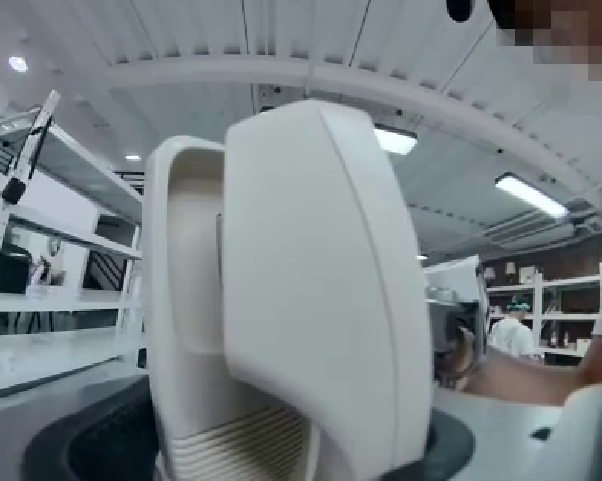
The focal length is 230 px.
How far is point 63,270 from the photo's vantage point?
2962mm

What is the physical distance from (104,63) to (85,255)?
3.649m

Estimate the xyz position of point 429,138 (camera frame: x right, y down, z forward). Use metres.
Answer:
(1.260, -0.980, 2.081)

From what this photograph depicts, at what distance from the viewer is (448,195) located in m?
2.994

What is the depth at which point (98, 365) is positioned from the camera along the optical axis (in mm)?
1659

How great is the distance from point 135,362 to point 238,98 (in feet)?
10.284

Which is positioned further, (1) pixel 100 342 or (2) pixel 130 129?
(2) pixel 130 129

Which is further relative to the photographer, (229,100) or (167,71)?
(229,100)

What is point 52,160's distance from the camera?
914mm

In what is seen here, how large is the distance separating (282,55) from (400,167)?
1801mm

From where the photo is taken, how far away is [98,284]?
437.3cm

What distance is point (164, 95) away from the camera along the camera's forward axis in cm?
175.2

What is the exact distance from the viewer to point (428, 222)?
12.797ft

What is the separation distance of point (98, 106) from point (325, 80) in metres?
1.911

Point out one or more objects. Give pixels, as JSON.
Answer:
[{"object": "telephone", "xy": [291, 374]}]

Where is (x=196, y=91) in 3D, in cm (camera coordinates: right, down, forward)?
(-87.5, -137.3, 174.7)

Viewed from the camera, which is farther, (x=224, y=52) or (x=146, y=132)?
(x=146, y=132)

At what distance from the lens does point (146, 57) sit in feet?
4.315
